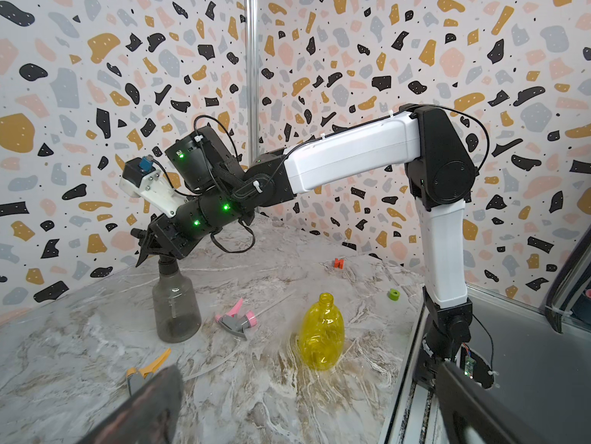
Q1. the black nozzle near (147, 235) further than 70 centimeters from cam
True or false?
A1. false

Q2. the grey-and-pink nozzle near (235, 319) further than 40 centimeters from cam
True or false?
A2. true

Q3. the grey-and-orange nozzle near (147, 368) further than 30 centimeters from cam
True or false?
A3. true

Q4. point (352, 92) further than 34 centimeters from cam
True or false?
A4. true

